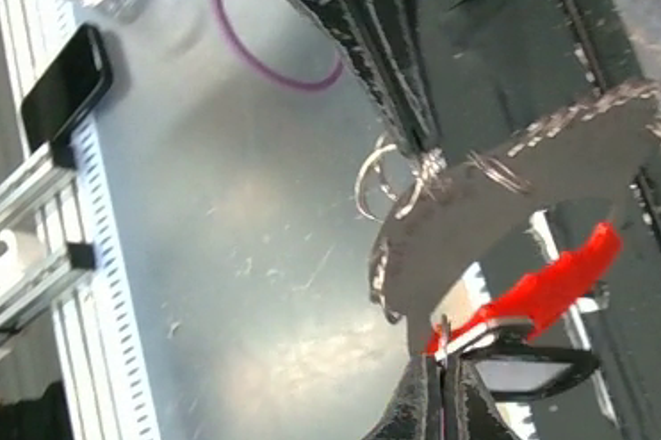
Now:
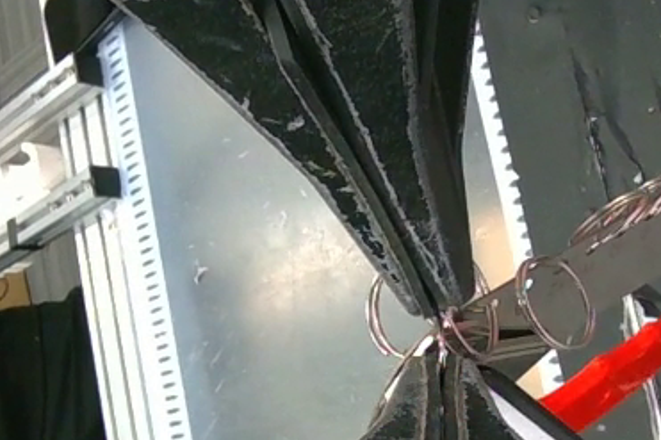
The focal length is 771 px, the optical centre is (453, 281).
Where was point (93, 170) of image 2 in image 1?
[69, 246]
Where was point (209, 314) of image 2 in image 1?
[183, 367]
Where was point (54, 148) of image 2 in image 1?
[31, 235]
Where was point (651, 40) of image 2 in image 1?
[558, 58]
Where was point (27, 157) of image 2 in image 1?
[5, 246]
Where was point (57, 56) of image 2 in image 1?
[33, 146]
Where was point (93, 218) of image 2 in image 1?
[70, 294]
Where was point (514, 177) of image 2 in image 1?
hidden
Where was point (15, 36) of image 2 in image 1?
out of view
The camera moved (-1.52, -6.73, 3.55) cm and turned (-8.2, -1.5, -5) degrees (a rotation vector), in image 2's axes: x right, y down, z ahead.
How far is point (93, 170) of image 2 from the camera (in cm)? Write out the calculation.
Match in image 1: (69, 246)
Lens distortion: small
With the camera's turn undone = (69, 246) rotated by (8.2, 1.5, 5) degrees = (96, 102)
Shift in y = 102 − 170 = -68 px
Pixels from centre = 102 − 281 = -179 px
Depth = (focal length × move down − pixels from centre × move ahead) / shift = (771 × (-6.73) − (-179) × 3.55) / (-68) = (-5188.83 − (-635.45)) / (-68) = -4553.38 / (-68) = 67.0 cm
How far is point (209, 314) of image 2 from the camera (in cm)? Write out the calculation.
Match in image 1: (183, 367)
Lens distortion: small
With the camera's turn undone = (183, 367) rotated by (8.2, 1.5, 5) degrees = (205, 233)
Shift in y = 233 − 314 = -81 px
Pixels from centre = 233 − 281 = -48 px
Depth = (focal length × move down − pixels from centre × move ahead) / shift = (771 × (-6.73) − (-48) × 3.55) / (-81) = (-5188.83 − (-170.4)) / (-81) = -5018.43 / (-81) = 62.0 cm
